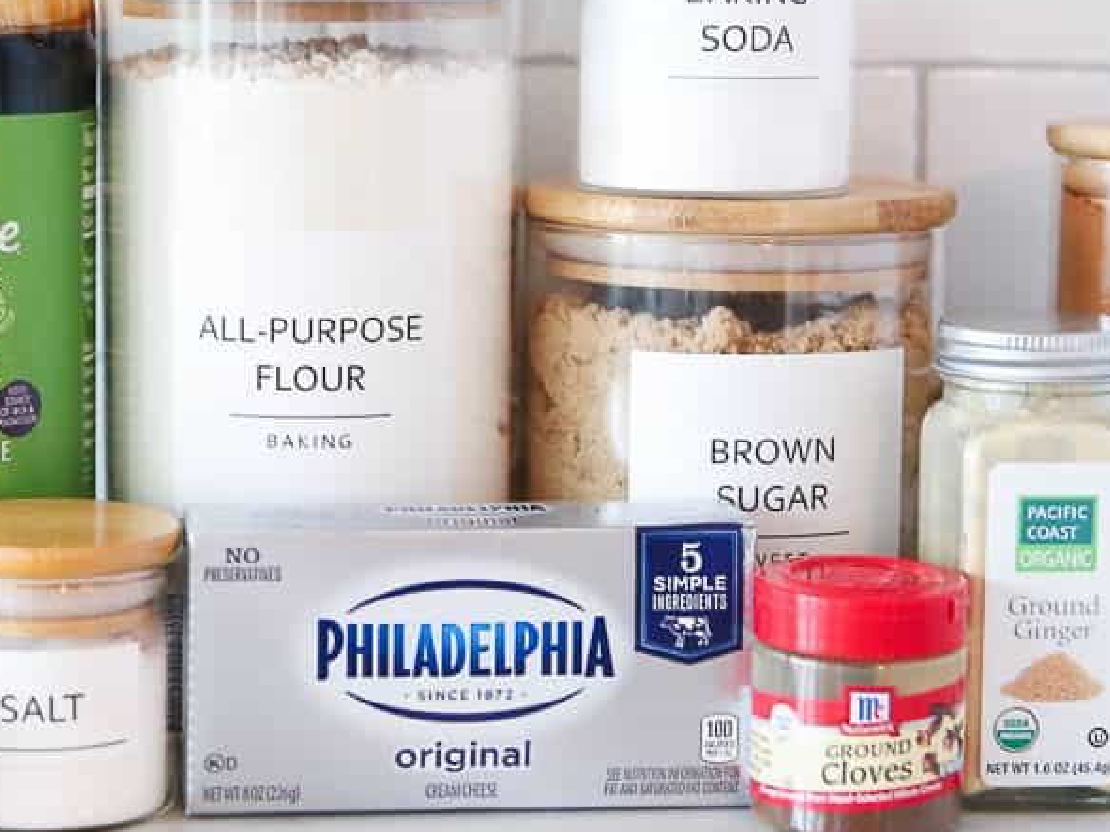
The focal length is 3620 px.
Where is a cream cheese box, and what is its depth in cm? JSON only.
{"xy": [466, 657], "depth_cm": 81.3}
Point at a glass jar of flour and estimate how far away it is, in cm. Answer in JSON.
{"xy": [307, 214], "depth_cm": 83.9}
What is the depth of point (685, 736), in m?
0.82
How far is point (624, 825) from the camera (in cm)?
81.6
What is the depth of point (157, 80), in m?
0.85
